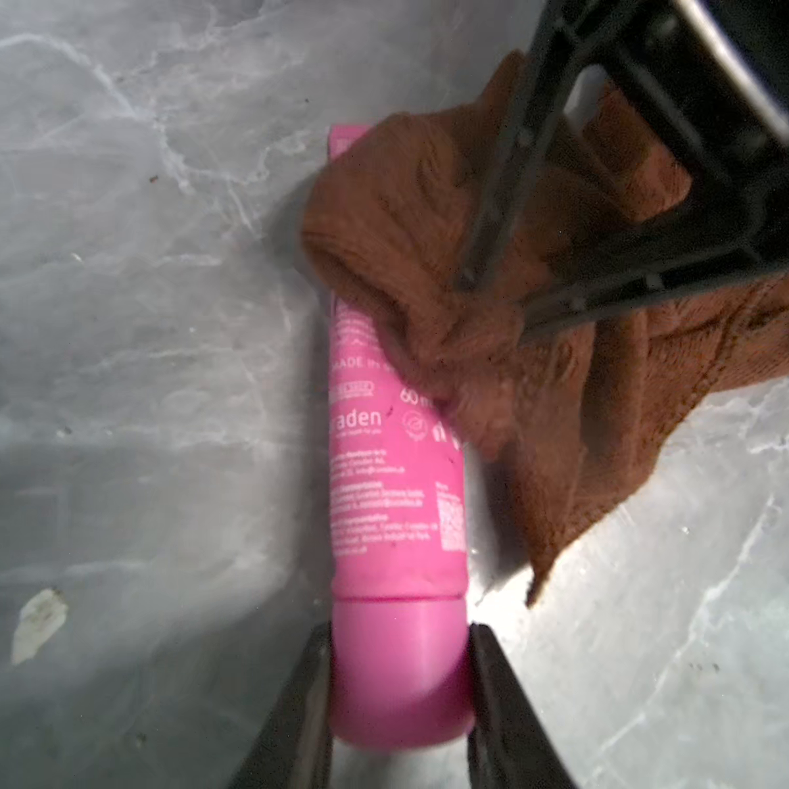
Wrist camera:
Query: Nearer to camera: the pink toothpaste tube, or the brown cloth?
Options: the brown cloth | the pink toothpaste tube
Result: the pink toothpaste tube
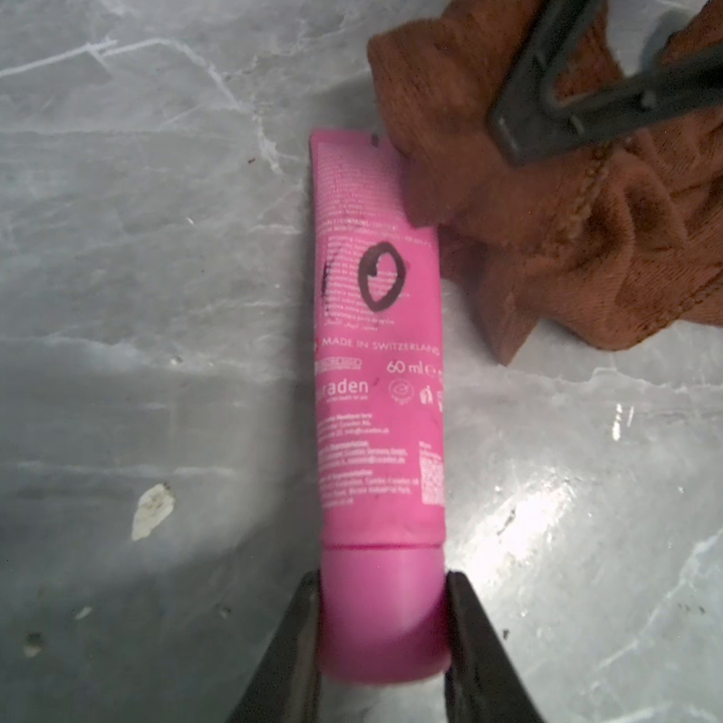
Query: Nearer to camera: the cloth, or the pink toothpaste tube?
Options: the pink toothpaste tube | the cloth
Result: the pink toothpaste tube
